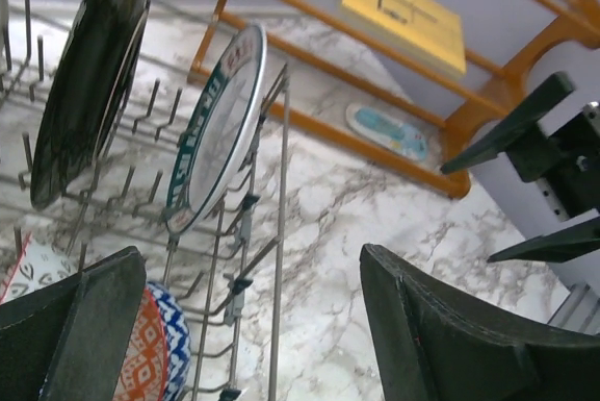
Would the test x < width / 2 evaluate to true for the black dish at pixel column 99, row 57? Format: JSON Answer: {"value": "yes"}
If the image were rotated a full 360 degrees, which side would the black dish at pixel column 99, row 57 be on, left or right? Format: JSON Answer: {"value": "left"}
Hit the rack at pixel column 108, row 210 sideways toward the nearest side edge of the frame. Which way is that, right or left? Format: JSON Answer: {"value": "left"}
